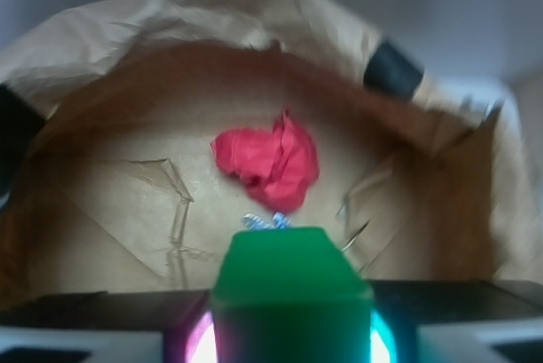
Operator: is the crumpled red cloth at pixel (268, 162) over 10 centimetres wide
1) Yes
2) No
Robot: 2)
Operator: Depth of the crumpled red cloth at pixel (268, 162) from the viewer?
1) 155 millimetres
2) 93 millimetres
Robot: 1)
